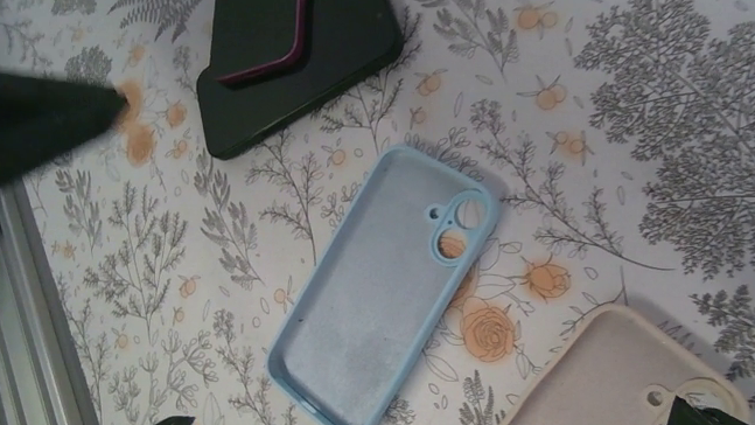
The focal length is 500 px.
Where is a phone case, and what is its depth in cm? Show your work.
Location: (406, 243)
Opposite edges: (308, 410), (450, 169)
Apparent span = √((450 - 308)² + (410 - 169)²) = 280 px
Actual span ≈ 15.3 cm
Distance = focal length × actual span / apparent span = 500 × 15.3 / 280 = 27.3 cm
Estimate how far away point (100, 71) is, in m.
0.392
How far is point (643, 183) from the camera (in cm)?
23.2
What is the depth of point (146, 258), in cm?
34.7
